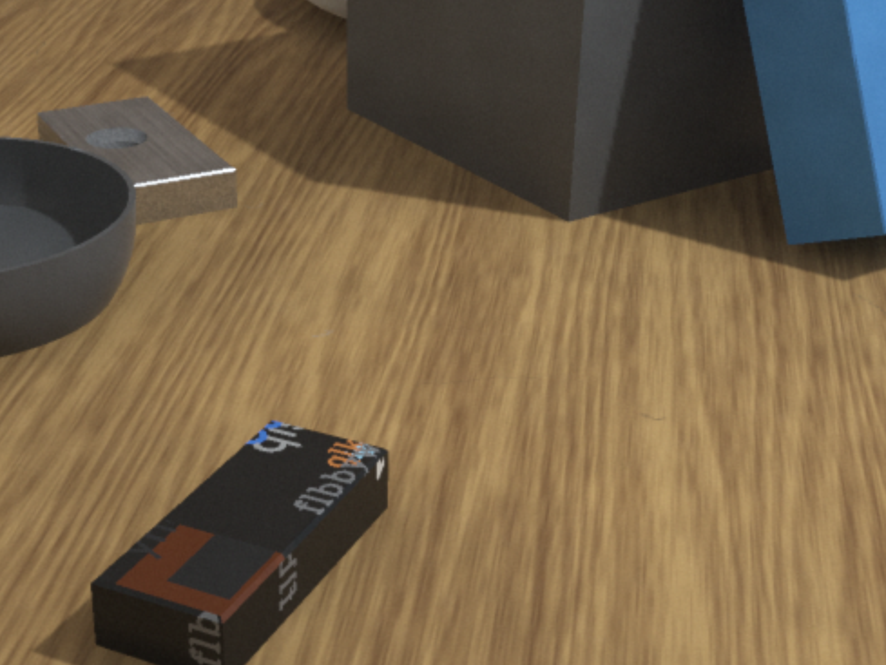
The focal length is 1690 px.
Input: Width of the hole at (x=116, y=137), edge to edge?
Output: ~0.7 in
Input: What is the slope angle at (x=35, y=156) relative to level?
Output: ~88°
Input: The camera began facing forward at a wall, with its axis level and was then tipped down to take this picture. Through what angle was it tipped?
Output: ~26°
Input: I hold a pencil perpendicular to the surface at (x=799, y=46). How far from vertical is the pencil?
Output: ~90°
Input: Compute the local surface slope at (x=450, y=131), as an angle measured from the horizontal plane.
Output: ~90°
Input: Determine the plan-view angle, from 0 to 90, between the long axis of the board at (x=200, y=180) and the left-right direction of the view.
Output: ~61°
